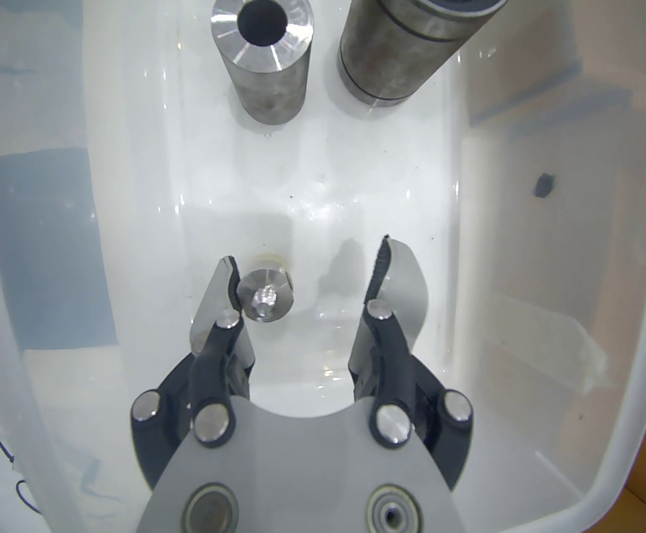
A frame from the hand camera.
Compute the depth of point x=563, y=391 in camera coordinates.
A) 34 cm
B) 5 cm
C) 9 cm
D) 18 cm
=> C) 9 cm
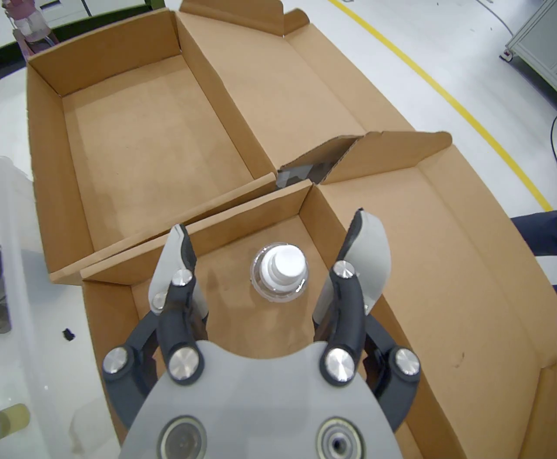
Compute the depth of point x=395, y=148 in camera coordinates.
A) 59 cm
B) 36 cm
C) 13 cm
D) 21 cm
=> D) 21 cm
